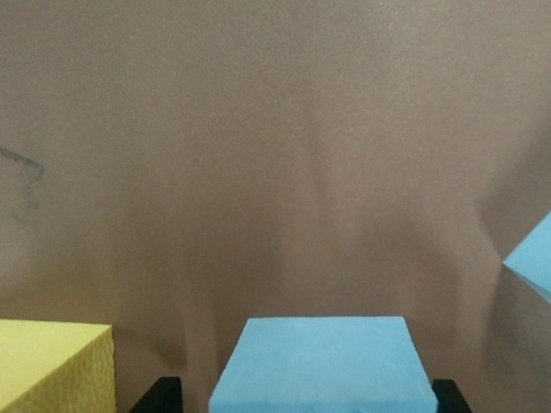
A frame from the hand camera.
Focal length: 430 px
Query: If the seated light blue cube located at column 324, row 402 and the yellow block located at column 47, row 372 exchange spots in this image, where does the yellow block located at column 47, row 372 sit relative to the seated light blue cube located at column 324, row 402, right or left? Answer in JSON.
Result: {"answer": "right"}
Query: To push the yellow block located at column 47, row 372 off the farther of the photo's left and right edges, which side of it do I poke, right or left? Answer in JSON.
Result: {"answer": "left"}
